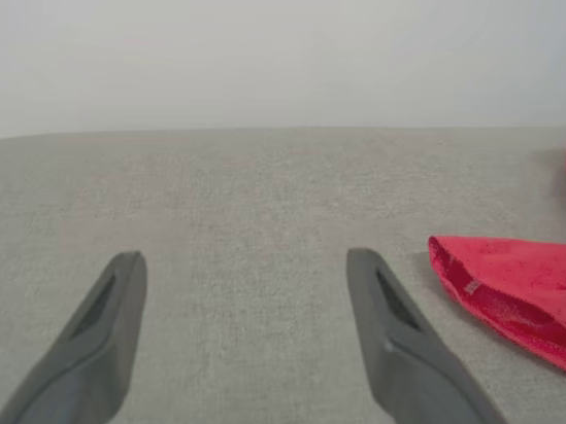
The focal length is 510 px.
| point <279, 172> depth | 16 in |
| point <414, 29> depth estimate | 25 in |
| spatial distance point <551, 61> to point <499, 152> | 13 in |
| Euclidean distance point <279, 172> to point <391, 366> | 12 in |
